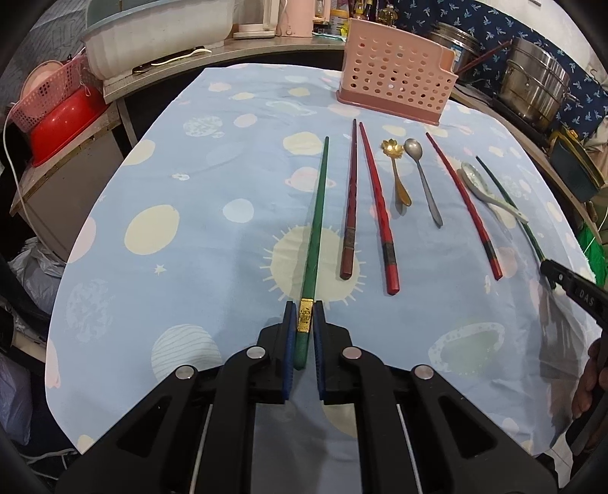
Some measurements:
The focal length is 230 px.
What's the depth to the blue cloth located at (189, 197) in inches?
7.3
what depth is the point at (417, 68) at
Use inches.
9.5
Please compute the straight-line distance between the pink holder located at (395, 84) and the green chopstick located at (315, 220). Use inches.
11.0
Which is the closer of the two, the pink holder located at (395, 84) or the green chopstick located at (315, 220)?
green chopstick
